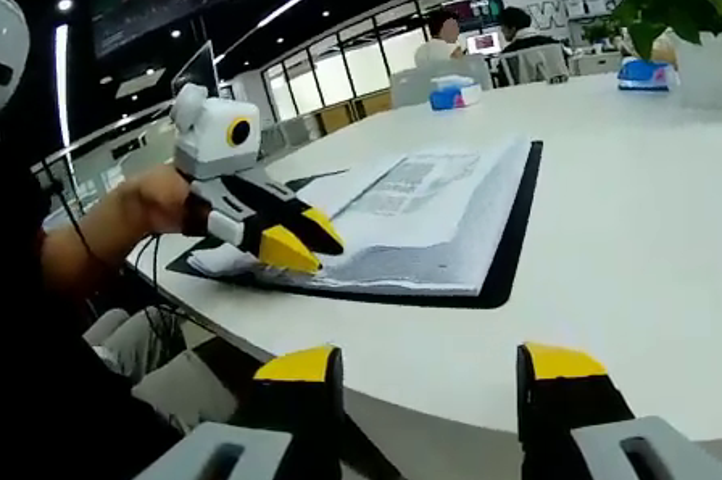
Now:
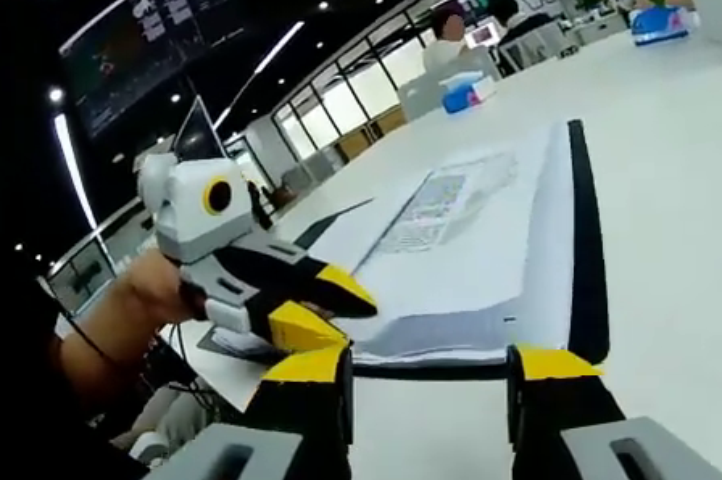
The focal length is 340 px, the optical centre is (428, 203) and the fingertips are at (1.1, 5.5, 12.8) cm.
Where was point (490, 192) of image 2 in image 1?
[448, 181]
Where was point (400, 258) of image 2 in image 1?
[368, 217]
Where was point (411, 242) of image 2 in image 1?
[379, 207]
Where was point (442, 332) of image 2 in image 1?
[392, 266]
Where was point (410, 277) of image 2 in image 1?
[373, 231]
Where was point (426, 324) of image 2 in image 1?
[380, 259]
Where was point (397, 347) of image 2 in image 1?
[356, 274]
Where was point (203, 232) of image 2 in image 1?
[219, 158]
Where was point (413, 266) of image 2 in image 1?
[377, 224]
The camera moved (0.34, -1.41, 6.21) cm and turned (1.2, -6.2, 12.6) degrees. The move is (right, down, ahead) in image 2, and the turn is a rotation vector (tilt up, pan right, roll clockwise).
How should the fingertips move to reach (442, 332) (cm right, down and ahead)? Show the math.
Same point in image 1: (392, 266)
Lens distortion: too large to triangulate
Depth ≈ 16.4 cm
Right of the camera ≈ 0.7 cm
Down from the camera ≈ 6.6 cm
Offset = (right, down, depth) - fingertips = (0.7, 6.6, 16.4) - (1.1, 5.5, 12.8) = (-0.4, 1.1, 3.6) cm
Between the fingers? no
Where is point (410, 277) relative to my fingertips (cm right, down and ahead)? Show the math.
Same point in image 1: (373, 231)
Lens distortion: small
Corrected for the turn = (373, 231) rotated by (-1.2, 6.2, -12.6) degrees = (418, 245)
Shift in y = 245 - 277 = -32 px
Pixels from centre = 245 - 203 = 42 px
Depth = (focal length * move down - pixels from centre * move ahead) / shift = (340 * (-1.41) - 42 * 6.21) / (-32) = (-479.4 - 260.82) / (-32) = -740.22 / (-32) = 23.1 cm
Right of the camera = (x - centre x) * depth / focal length = (410 - 428) * 23.1 / 340 = -1.2 cm
Down from the camera = (y - centre y) * depth / focal length = (277 - 203) * 23.1 / 340 = 5.0 cm
Offset = (right, down, depth) - fingertips = (-1.2, 5.0, 23.1) - (1.1, 5.5, 12.8) = (-2.3, -0.5, 10.3) cm
Between the fingers? no
